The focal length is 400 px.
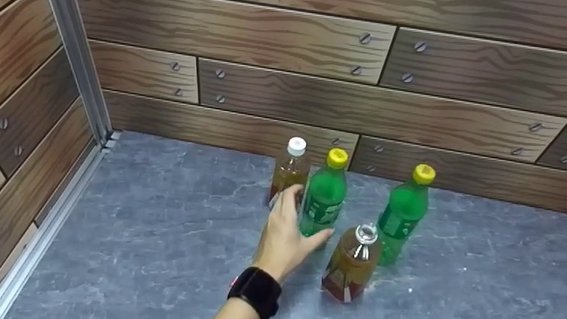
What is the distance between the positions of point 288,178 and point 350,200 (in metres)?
0.193

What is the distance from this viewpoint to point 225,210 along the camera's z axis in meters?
0.809

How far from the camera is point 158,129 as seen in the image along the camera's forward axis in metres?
0.915

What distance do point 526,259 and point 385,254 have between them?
0.285 m

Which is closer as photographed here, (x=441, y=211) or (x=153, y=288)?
(x=153, y=288)

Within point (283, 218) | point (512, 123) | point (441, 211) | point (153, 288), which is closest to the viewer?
point (283, 218)

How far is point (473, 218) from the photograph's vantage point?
872 millimetres

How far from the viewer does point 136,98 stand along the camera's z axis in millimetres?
853

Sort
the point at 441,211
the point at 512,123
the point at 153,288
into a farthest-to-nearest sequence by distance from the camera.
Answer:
the point at 441,211 → the point at 512,123 → the point at 153,288

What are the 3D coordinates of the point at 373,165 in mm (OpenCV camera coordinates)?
(201, 13, 902)

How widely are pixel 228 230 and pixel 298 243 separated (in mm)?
211

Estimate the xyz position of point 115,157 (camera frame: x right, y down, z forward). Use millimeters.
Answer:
(-380, -3, 874)

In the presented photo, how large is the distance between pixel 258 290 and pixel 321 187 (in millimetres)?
201

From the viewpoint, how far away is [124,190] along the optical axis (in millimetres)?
815

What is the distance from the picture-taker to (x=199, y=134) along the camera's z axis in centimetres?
90.5

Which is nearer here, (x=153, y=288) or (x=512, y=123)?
(x=153, y=288)

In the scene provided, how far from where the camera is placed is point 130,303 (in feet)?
2.172

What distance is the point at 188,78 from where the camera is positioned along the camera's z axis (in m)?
0.807

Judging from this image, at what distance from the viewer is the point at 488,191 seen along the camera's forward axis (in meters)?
0.908

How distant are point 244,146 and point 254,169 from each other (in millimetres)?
64

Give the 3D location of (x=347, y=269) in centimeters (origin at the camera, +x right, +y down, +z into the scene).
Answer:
(10.0, 17.3, 63.6)

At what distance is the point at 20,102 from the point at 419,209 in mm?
703

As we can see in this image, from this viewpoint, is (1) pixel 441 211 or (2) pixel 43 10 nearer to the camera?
(2) pixel 43 10
